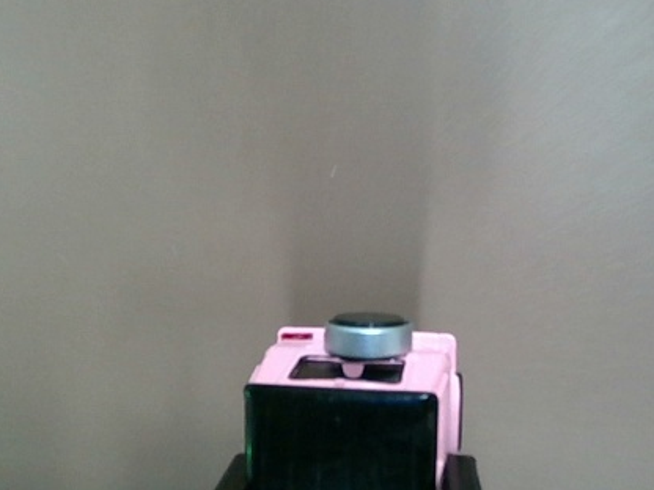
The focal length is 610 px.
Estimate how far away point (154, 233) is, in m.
0.265
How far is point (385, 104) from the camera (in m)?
0.251
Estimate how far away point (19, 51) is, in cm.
26.7
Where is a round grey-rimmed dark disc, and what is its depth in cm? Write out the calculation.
Location: (356, 335)
Edges: (324, 336), (411, 336)
Apparent span = 411 − 324 = 87 px
Actual span ≈ 2.2 cm
Distance = focal length × actual span ÷ apparent span = 610 × 2.2 ÷ 87 = 15.4 cm
